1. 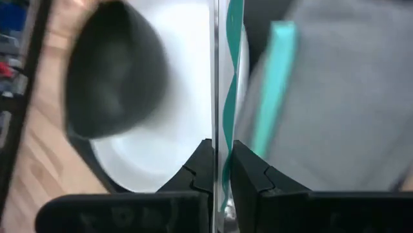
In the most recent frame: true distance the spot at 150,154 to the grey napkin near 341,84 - 216 mm.
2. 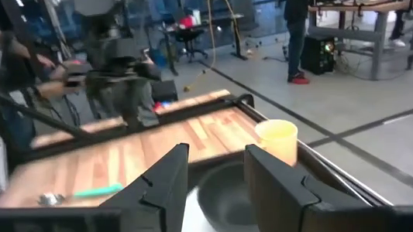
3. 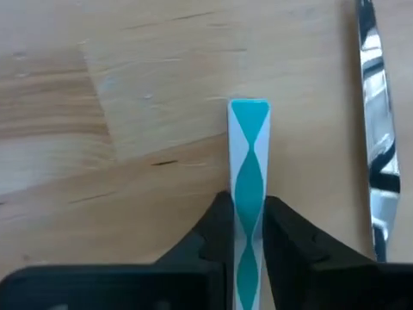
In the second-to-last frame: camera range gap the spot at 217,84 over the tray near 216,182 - 3255 mm.
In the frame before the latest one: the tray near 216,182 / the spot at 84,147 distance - 512 mm.
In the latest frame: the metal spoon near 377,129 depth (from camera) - 109 mm.
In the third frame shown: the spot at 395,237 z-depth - 120 mm.
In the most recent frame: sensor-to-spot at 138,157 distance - 110 mm.
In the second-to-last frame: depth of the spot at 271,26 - 5213 mm.
